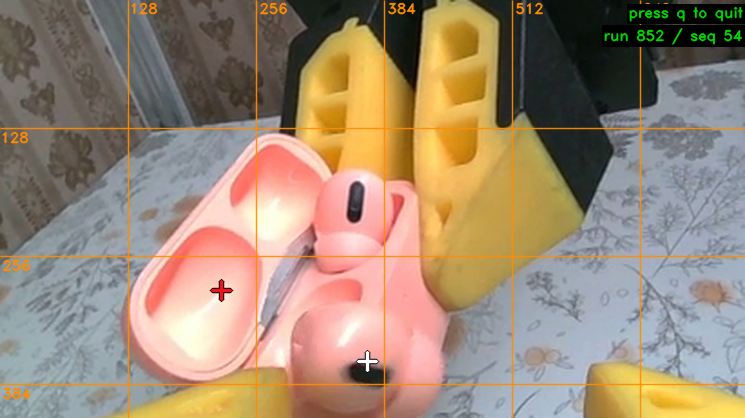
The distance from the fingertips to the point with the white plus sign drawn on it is 2.0 cm.
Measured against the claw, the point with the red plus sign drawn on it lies left.
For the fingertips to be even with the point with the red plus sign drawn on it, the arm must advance 2.9 cm.
